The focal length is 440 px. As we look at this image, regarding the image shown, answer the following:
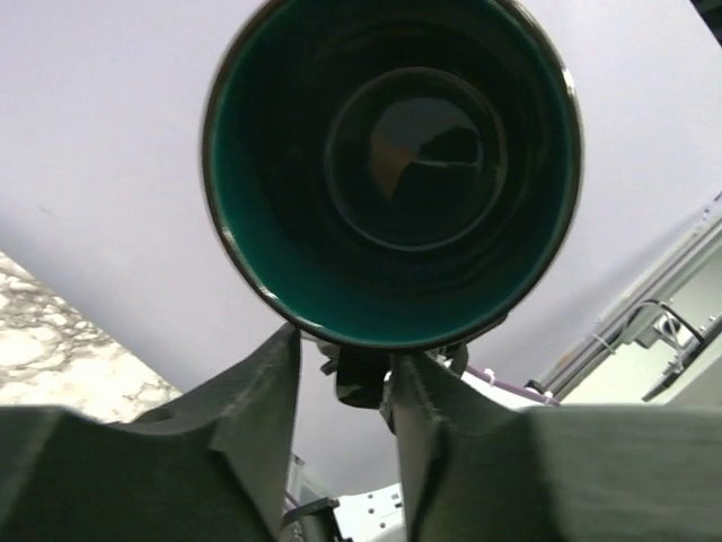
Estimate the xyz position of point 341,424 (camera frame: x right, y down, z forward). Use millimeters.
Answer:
(-41, 256, 767)

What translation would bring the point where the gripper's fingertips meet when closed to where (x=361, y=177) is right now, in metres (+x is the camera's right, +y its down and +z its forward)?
(0.006, -0.055, 0.012)

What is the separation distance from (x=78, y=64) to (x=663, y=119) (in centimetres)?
85.4

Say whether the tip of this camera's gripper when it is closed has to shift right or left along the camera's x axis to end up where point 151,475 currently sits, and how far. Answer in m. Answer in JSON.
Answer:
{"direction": "left", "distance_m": 0.018}

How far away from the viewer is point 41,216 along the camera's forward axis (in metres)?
0.66

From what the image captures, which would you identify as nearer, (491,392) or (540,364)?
(491,392)

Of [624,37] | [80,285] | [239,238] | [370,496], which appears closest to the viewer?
[239,238]

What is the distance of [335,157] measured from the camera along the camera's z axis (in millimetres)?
156

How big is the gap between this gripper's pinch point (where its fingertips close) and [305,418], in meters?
0.66

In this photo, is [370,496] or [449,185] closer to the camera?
[449,185]

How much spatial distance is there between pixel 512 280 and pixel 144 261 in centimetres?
68.7

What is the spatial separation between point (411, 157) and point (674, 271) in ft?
2.34

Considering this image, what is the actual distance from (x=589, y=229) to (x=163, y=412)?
0.74 m

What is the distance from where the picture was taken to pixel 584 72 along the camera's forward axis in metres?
0.63

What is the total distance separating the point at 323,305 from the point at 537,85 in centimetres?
7.6

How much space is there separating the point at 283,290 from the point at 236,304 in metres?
0.62

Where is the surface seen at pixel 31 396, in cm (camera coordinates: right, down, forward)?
(-37.2, 13.4, 48.7)

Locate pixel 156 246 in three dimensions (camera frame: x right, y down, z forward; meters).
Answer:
(-0.320, -0.046, 0.676)

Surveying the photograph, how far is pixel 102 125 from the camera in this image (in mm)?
634

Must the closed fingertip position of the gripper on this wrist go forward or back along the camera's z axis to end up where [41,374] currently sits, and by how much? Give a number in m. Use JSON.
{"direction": "forward", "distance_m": 0.371}

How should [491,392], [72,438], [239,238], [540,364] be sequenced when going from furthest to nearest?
[540,364], [491,392], [239,238], [72,438]

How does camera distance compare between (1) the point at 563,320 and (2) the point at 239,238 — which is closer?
(2) the point at 239,238

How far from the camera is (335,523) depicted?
44.6 centimetres

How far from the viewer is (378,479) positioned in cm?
79.5

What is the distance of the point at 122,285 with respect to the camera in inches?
27.00

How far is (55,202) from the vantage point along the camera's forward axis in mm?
654

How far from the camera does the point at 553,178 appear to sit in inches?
4.19
